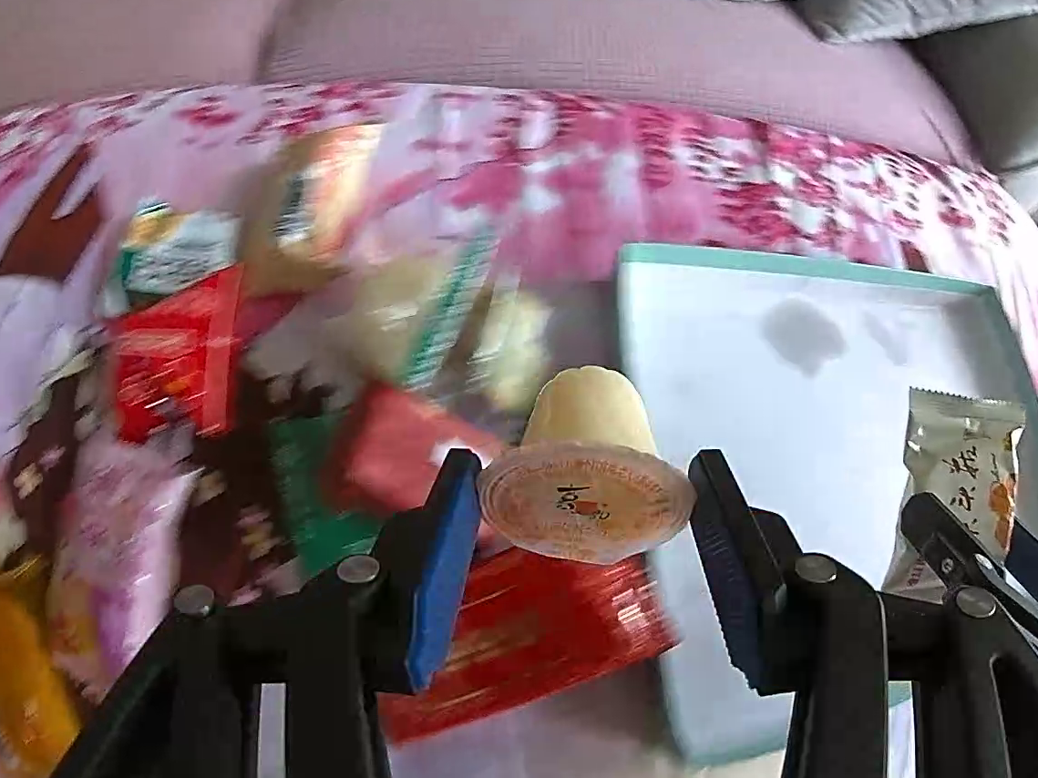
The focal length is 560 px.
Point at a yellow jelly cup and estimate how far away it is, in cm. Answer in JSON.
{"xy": [587, 441], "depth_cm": 10.8}
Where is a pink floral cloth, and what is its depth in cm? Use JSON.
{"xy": [493, 132], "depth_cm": 33.5}
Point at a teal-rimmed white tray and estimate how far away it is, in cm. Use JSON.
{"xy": [802, 278], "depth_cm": 30.3}
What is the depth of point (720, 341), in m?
0.285
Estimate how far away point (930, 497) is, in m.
0.168
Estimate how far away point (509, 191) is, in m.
0.309
